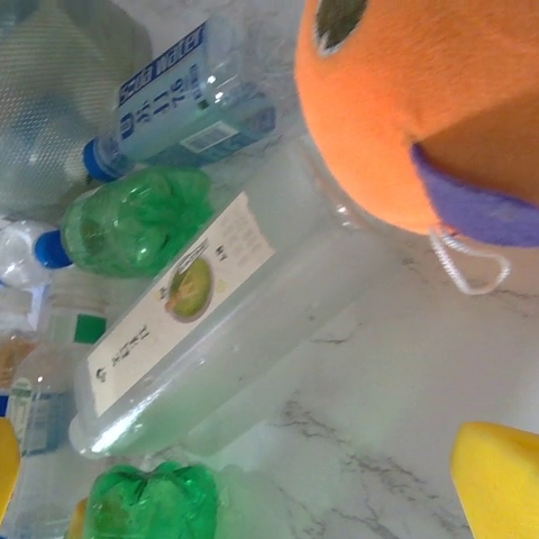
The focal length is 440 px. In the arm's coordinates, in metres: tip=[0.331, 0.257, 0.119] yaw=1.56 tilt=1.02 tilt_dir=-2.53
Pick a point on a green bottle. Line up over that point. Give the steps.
Green bottle: pixel (128, 227)
Spot straight below the gripper: (425, 437)
Offset right in the image ≈ -0.115 m
Offset up in the image ≈ 0.101 m
Image right, in the arm's axes = (cos(yaw), sin(yaw)) = (cos(1.56), sin(1.56)) = (0.011, 1.000)
Image up, in the arm's axes = (-sin(yaw), cos(yaw)) = (-1.000, 0.011)
Move = offset right × image right + offset up × image up = -0.115 × (0.011, 1.000) + 0.101 × (-1.000, 0.011) = (-0.102, -0.114) m
New position = tip + move = (0.331, 0.257) + (-0.102, -0.114) = (0.229, 0.143) m
Length of the move = √((-0.102)² + (-0.114)²) = 0.153 m
Lined up before moving (within 0.02 m)? 0.153 ≥ 0.02, so no
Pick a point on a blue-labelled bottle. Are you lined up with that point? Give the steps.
Blue-labelled bottle: pixel (195, 106)
Spot straight below the gripper: (425, 437)
Offset right in the image ≈ -0.070 m
Offset up in the image ≈ 0.154 m
Image right, in the arm's axes = (cos(yaw), sin(yaw)) = (cos(1.56), sin(1.56)) = (0.011, 1.000)
Image up, in the arm's axes = (-sin(yaw), cos(yaw)) = (-1.000, 0.011)
Move = offset right × image right + offset up × image up = -0.070 × (0.011, 1.000) + 0.154 × (-1.000, 0.011) = (-0.155, -0.068) m
New position = tip + move = (0.331, 0.257) + (-0.155, -0.068) = (0.176, 0.189) m
Length of the move = √((-0.155)² + (-0.068)²) = 0.169 m
Lined up (within 0.02 m)? 0.169 ≥ 0.02, so no
